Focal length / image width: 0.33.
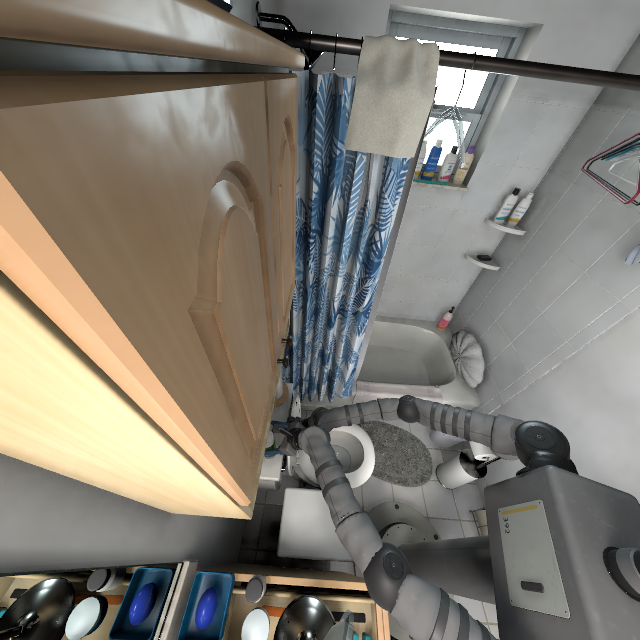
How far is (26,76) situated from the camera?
0.215ft

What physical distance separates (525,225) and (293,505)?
1.98 meters

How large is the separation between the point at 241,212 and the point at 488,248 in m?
1.98

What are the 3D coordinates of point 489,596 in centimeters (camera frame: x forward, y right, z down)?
(68.0, 47.6, 77.7)

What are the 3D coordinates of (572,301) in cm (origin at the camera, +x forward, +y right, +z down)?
(115.8, 120.8, -8.9)

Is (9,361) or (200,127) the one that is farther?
(200,127)

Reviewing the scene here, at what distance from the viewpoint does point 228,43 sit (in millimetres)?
146

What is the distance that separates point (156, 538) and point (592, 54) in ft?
7.50

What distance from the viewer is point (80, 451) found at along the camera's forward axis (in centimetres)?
20.8

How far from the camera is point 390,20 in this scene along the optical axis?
1.09 m

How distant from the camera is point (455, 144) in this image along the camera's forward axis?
1.42m

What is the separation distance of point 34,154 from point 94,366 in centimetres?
8.5

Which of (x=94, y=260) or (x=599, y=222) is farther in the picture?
(x=599, y=222)

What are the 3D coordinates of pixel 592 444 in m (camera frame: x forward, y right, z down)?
(1.027, 1.156, 0.528)

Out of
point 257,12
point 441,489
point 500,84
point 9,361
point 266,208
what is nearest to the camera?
point 9,361

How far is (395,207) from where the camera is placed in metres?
0.78

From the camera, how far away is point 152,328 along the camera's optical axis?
12.0cm

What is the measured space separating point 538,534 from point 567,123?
1779 mm

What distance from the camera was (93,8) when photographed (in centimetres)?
6.6

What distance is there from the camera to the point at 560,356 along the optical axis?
1.19m

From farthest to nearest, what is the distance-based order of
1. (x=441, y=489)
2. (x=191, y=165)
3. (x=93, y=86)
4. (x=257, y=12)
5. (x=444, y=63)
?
(x=441, y=489) > (x=257, y=12) > (x=444, y=63) > (x=191, y=165) > (x=93, y=86)

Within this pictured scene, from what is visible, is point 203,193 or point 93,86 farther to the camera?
point 203,193

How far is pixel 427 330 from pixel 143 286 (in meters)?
2.30
